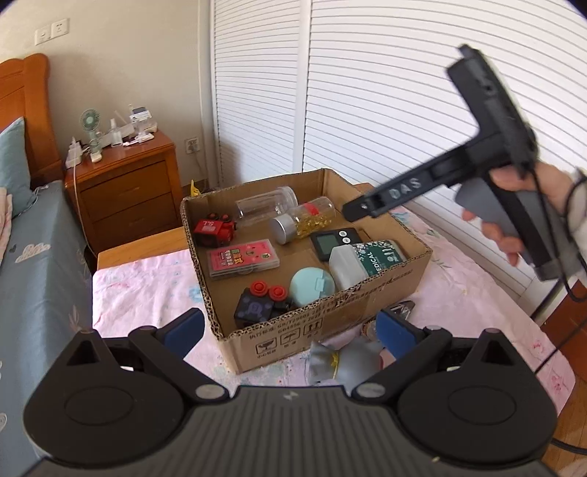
From the white-and-green medical bottle at <363, 259> to the mint round case at <312, 286> it is 6.7 cm.
From pixel <362, 55> to pixel <402, 304> it is 56.4 cm.
From pixel <445, 193> to pixel <408, 86> it is 24.6 cm.
From pixel <149, 76> to pixel <480, 357> it is 149.8 cm.
Pixel <402, 304> lies at roughly 31.2 cm from the camera.
Along the camera's viewing axis, the mint round case at <312, 286> is 29.9 cm out.
